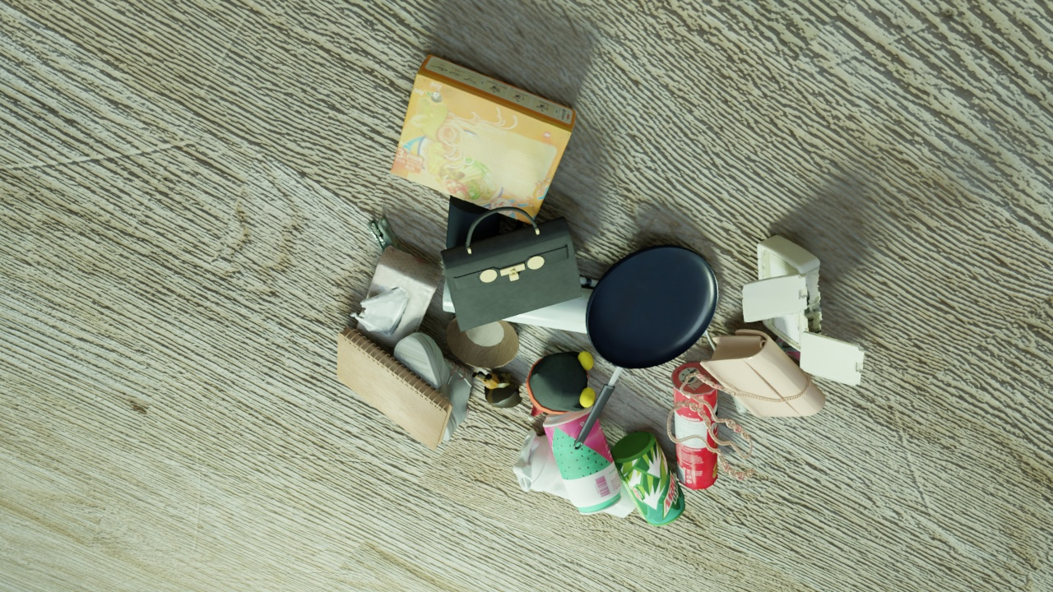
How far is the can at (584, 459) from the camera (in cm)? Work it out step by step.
Endpoints: (567, 412), (602, 510)
True size ≈ 16.9 cm
Size in pixels = √((602 − 567)² + (510 − 412)²) = 104 px
Focal length ≈ 750 px
Distance = focal length × true size ÷ size in pixels = 750 × 16.9 ÷ 104 = 121.9 cm
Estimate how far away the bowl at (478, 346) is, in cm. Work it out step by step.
Endpoints: (446, 341), (519, 346)
True size ≈ 11.4 cm
Size in pixels = √((519 − 446)² + (346 − 341)²) = 73 px
Distance = focal length × true size ÷ size in pixels = 750 × 11.4 ÷ 73 = 117.1 cm
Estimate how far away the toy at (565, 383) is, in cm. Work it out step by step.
Endpoints: (526, 392), (595, 392)
True size ≈ 10.7 cm
Size in pixels = 595 − 526 = 69 px
Distance = focal length × true size ÷ size in pixels = 750 × 10.7 ÷ 69 = 116.3 cm
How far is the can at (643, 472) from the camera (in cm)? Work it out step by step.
Endpoints: (627, 434), (670, 522)
True size ≈ 16.5 cm
Size in pixels = √((670 − 627)² + (522 − 434)²) = 98 px
Distance = focal length × true size ÷ size in pixels = 750 × 16.5 ÷ 98 = 126.3 cm
